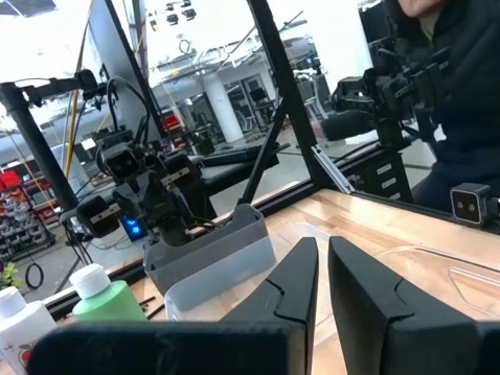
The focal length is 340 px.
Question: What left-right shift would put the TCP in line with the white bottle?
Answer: 32.0 cm to the left

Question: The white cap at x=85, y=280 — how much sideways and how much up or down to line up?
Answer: 26.1 cm to the left, then 18.7 cm down

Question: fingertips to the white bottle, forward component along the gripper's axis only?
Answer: ~20.2 cm

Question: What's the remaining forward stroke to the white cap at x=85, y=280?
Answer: ~24.8 cm

